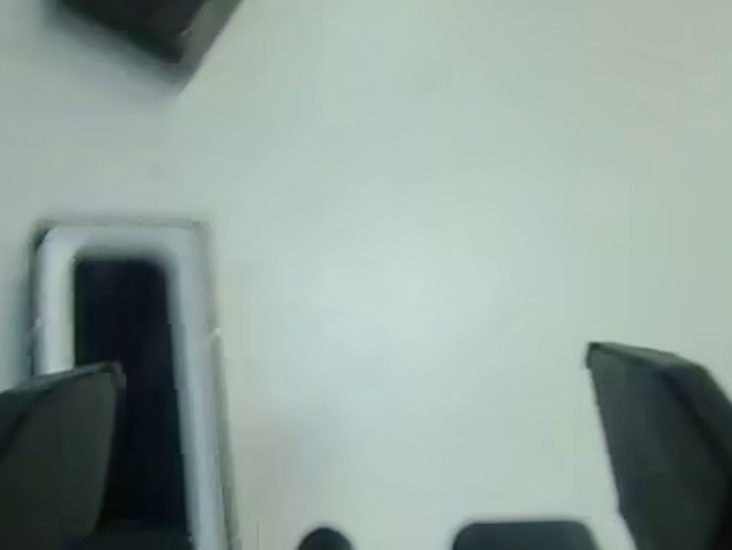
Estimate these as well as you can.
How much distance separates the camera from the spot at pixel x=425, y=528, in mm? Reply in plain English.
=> 181 mm from the camera.
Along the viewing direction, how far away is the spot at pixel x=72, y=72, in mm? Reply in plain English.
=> Around 215 mm.
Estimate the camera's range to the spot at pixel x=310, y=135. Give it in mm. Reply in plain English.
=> The depth is 233 mm.
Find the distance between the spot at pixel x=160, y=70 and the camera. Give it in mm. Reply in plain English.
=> Depth: 225 mm.
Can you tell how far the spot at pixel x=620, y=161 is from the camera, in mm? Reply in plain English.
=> The spot at pixel x=620, y=161 sits about 275 mm away.
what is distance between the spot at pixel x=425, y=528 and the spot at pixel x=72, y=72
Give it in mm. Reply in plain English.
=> My estimate is 190 mm.
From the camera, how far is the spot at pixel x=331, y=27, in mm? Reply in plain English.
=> I'd say 257 mm.
